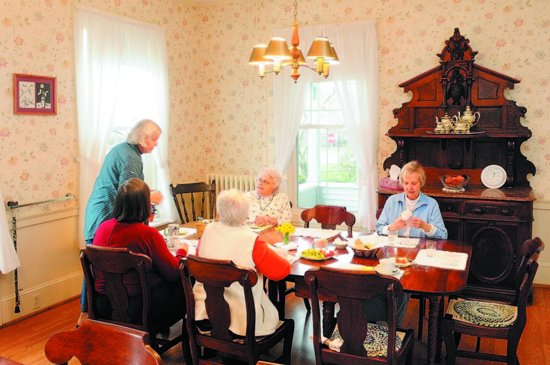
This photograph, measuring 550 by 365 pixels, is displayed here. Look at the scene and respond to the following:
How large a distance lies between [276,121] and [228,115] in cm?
65

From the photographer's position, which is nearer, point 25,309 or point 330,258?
point 330,258

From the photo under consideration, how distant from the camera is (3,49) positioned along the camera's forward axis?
3.61 meters

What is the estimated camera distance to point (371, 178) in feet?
16.3

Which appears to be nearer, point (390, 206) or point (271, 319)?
point (271, 319)

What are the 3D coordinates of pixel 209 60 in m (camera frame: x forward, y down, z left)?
(5.66, -1.39, 0.75)

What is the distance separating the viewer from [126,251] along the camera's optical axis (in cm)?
249

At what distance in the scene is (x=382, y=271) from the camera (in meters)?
2.53

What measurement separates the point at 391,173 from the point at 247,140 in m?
1.71

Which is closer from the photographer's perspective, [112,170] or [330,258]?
[330,258]

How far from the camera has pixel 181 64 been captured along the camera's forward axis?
5414 mm

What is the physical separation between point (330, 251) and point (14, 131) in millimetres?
2541

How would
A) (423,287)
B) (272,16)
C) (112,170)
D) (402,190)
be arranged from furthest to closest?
(272,16), (402,190), (112,170), (423,287)

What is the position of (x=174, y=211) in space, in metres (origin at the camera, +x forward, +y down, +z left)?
(5.23, 0.31, 1.07)

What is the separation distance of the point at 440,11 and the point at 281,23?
5.27 feet

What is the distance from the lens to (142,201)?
8.86ft

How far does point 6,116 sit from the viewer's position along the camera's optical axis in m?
3.67

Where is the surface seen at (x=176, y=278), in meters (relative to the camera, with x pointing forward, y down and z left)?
(2.79, 0.54, 0.55)

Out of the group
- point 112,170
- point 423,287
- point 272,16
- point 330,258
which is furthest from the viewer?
point 272,16

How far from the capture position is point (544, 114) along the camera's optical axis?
4.35 metres

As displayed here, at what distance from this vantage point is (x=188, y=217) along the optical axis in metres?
5.65

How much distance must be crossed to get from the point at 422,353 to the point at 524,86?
262cm

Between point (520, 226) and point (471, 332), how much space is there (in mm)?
1737
